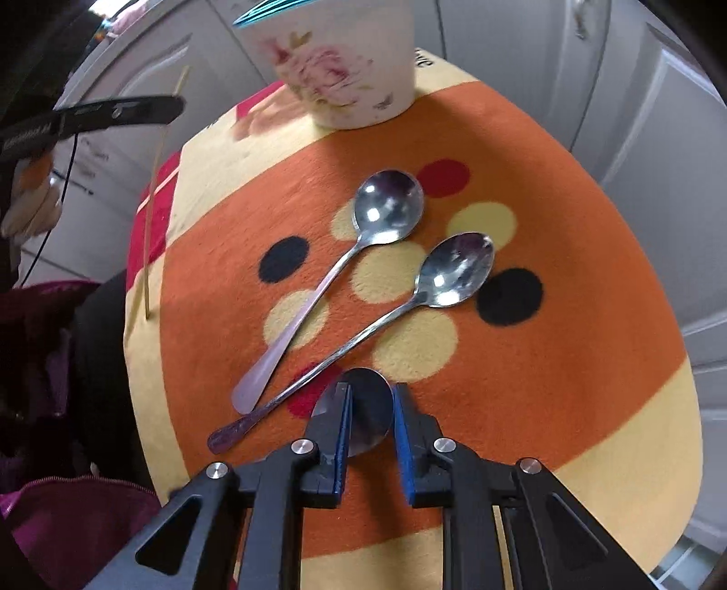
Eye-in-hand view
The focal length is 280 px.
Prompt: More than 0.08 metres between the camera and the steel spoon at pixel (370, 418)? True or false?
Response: True

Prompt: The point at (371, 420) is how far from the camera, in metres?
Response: 0.113 metres

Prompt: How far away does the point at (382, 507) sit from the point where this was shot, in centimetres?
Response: 11.4 centimetres

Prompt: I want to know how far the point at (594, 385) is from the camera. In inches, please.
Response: 4.0 inches

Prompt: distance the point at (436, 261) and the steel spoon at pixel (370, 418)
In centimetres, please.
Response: 7.6 centimetres

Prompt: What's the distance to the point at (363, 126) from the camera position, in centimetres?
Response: 17.0 centimetres

